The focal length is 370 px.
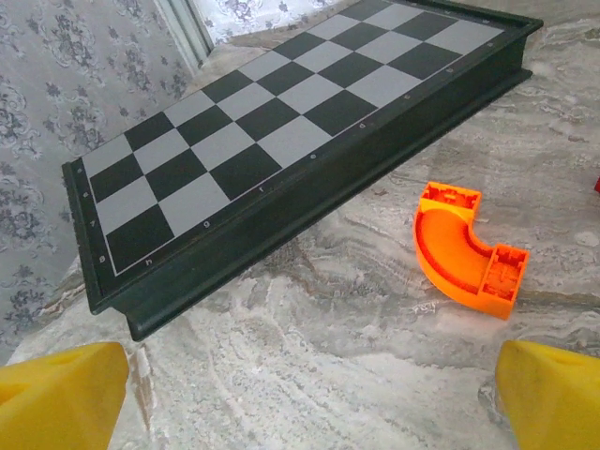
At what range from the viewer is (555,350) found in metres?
0.084

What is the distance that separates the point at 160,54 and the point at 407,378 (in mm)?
500

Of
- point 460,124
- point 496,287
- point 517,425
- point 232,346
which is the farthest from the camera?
point 460,124

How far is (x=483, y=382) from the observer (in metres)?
0.167

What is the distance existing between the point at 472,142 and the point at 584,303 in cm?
13.1

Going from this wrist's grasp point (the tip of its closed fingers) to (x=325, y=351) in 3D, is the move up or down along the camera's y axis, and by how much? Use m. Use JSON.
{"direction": "down", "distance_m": 0.032}

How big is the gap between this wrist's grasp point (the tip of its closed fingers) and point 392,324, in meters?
0.114

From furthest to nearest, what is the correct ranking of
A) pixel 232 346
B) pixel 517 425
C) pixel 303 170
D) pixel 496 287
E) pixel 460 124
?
1. pixel 460 124
2. pixel 303 170
3. pixel 232 346
4. pixel 496 287
5. pixel 517 425

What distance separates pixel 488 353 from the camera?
17.4cm

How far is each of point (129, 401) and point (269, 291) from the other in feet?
0.328

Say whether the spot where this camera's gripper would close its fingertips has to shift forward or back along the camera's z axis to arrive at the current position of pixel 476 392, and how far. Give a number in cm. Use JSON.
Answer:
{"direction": "forward", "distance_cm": 7.2}

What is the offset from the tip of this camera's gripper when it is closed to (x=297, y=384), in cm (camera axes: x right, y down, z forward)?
(-0.5, 4.7, 9.6)

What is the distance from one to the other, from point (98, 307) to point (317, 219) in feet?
0.466

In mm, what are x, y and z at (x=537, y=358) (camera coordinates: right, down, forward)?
(50, 28, 78)

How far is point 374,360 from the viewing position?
7.34 inches

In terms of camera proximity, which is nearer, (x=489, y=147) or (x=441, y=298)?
(x=441, y=298)

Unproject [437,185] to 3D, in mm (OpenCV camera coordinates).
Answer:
(81, -25, 225)

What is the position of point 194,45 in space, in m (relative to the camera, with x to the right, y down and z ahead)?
(-0.161, -0.264, 0.535)

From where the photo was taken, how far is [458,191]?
219 millimetres

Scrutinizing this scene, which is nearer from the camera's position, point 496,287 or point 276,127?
point 496,287

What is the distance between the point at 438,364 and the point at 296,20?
18.97 inches

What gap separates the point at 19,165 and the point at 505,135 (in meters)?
0.393

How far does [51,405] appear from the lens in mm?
69

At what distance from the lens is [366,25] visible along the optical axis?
334mm

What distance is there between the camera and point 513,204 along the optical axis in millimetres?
223

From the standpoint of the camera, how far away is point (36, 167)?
0.326 meters

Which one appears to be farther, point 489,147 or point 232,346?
point 489,147
